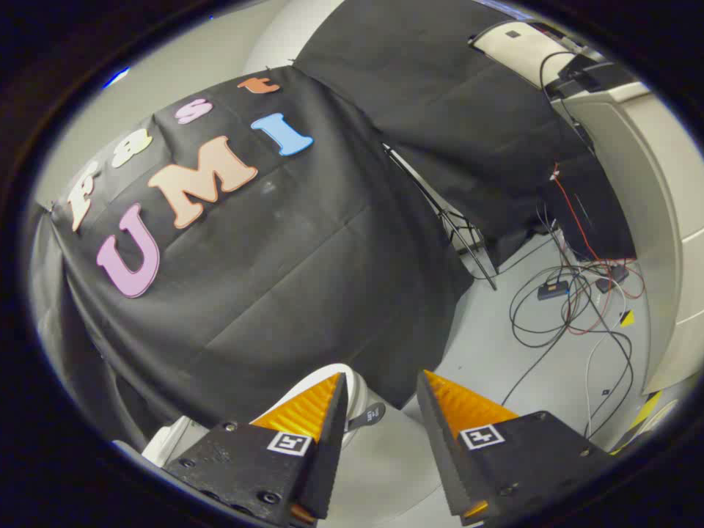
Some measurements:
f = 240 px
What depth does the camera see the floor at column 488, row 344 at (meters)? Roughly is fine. 0.62
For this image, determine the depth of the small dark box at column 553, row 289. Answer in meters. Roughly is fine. 0.54
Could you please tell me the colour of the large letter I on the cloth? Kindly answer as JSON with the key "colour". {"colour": "blue"}
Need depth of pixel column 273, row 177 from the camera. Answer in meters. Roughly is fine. 0.73
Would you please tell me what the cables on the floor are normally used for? Cables like these are normally used to carry power or data between electronic devices.
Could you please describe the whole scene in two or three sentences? A gripper with two dark jaws and orange inner parts is seen at the bottom of a round, wide-angle view. Beyond it hangs a large black cloth decorated with colourful letters spelling "Fast UMI". To the right, tangled cables lie on a grey floor beside pale furniture.
